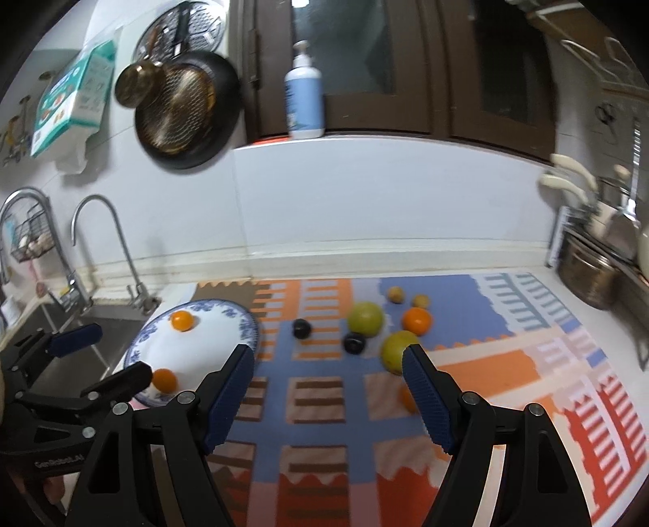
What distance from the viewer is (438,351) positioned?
11.34 inches

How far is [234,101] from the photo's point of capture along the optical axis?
0.980 ft

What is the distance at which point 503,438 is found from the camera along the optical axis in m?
0.056

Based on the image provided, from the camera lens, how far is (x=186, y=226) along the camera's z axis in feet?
1.393

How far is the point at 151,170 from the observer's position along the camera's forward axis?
0.358 m

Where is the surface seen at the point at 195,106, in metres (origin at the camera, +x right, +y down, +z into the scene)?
(-0.204, -0.263, 0.275)

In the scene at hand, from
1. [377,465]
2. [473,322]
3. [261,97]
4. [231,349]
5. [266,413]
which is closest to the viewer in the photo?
[377,465]

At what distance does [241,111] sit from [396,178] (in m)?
0.285

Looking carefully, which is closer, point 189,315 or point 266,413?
point 266,413

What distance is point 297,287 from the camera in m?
0.426

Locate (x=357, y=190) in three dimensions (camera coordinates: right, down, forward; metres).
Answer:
(0.050, -0.148, 0.402)

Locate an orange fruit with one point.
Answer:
[407,396]

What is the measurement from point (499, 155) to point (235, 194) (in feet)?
1.642

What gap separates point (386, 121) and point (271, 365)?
45.0cm

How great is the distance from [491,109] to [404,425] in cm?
59.3

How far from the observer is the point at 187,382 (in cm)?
25.0

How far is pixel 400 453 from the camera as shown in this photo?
180 mm

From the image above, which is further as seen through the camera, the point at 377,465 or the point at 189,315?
the point at 189,315
